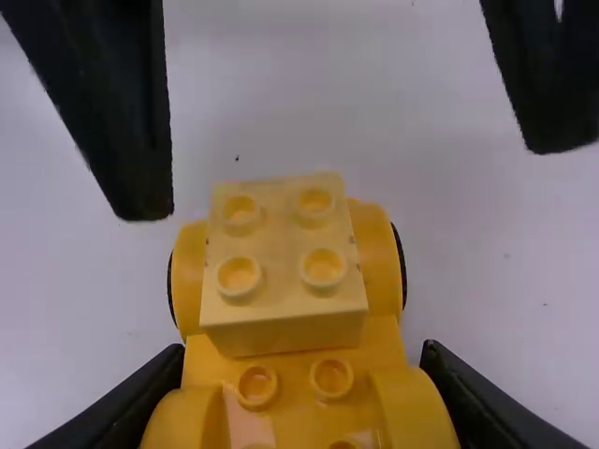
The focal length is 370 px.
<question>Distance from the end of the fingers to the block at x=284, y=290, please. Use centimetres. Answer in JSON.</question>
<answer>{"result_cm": 3.1}</answer>
